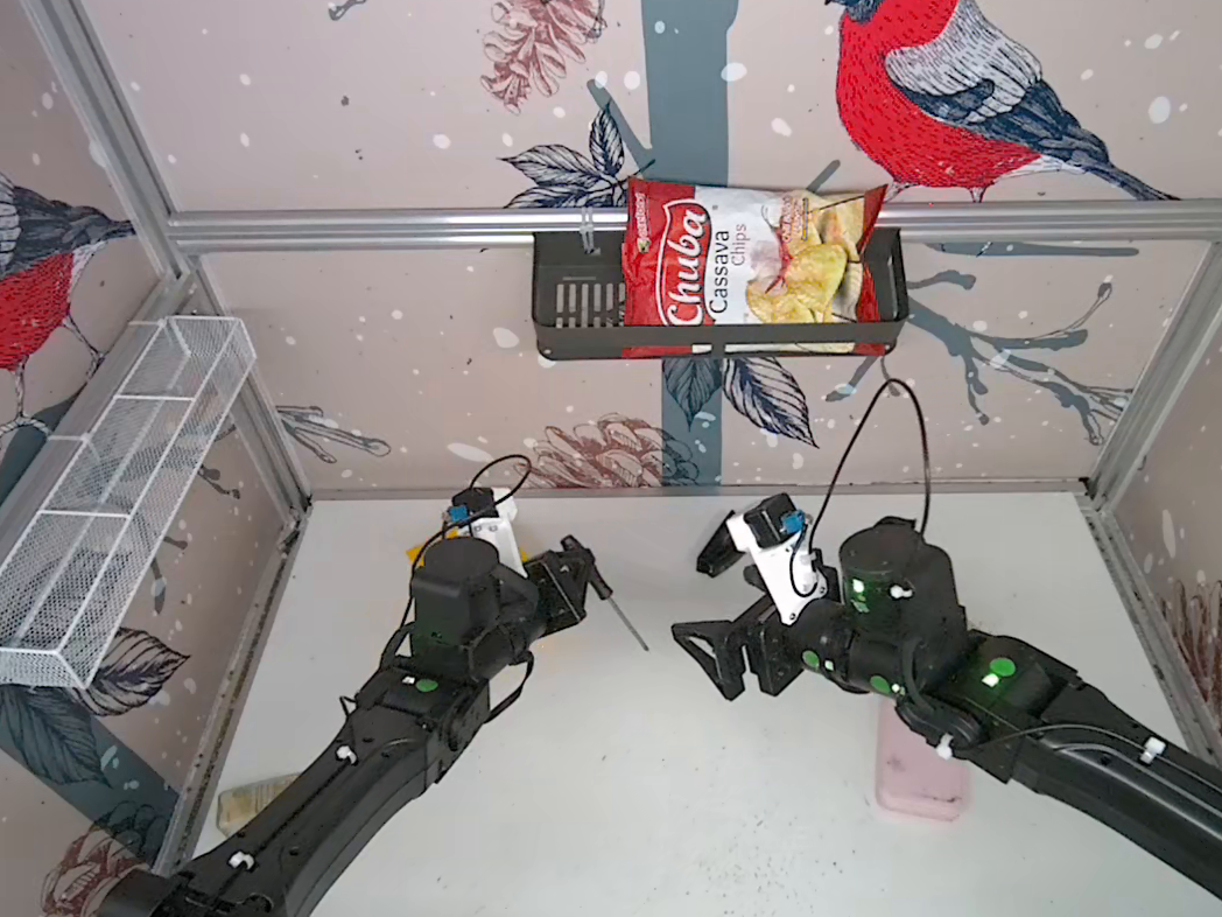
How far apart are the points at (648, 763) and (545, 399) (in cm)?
50.7
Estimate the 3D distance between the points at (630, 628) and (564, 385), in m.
0.44
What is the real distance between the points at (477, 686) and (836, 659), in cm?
27.0
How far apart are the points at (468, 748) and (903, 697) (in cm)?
32.4
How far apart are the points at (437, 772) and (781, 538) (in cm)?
29.7
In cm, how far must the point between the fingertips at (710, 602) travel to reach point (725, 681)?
10.2
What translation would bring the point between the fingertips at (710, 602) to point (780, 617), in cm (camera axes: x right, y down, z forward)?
4.7, 0.7, -9.6
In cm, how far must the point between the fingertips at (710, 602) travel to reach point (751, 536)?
11.5
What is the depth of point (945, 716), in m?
0.54
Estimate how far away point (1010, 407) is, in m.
1.17
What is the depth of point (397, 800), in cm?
56.4
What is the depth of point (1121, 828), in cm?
49.8
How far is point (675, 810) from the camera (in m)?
0.92
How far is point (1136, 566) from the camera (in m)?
1.20
